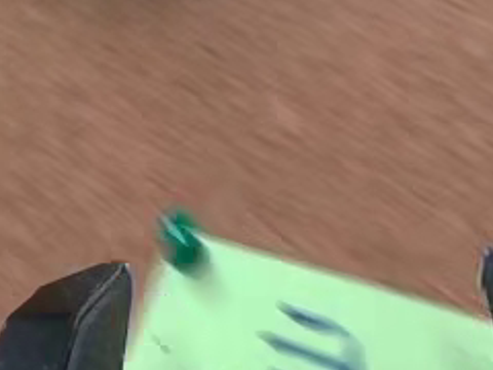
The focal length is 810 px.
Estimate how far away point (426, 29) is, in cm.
18.9
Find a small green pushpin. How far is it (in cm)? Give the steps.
Pixel: (181, 243)
Edges: (169, 212), (190, 268)
Apparent size = sqrt((190 - 169)^2 + (268 - 212)^2) = 60 px
Real size: about 1.2 cm
Distance = focal length * real size / apparent size = 810 * 1.2 / 60 = 16.2 cm
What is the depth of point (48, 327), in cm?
8.1
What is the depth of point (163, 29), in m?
0.189
